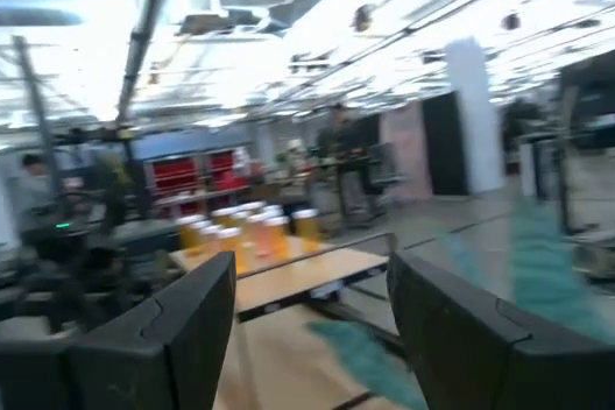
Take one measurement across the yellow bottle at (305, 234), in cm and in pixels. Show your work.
Physical size ≈ 6.0 cm
Endpoints: (304, 209), (307, 251)
Size in the image = sqrt((307 - 304)^2 + (251 - 209)^2) = 42 px
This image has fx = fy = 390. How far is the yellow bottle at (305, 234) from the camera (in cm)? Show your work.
Distance from the camera = focal length * physical size / size in the image = 390 * 6.0 / 42 = 55.7 cm
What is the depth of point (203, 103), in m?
5.126
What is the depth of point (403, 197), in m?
5.192
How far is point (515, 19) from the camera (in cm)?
444.3
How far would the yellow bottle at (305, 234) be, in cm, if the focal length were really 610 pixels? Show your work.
Distance from the camera = focal length * physical size / size in the image = 610 * 6.0 / 42 = 87.1 cm
